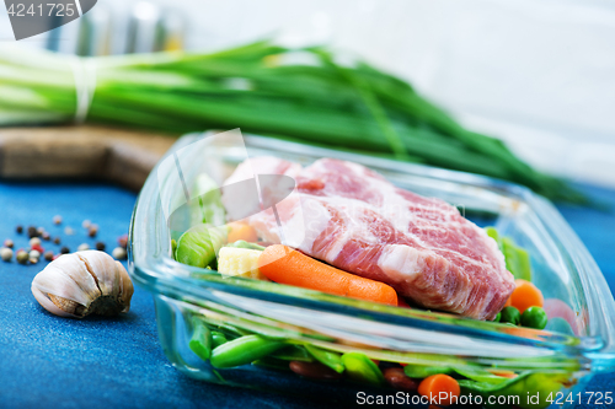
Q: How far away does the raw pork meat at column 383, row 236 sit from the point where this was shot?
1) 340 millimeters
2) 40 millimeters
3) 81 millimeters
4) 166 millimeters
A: 1
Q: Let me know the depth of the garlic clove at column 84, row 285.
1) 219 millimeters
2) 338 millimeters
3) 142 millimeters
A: 2
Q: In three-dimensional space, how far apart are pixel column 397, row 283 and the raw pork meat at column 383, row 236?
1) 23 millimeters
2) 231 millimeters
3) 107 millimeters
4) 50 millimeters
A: 1
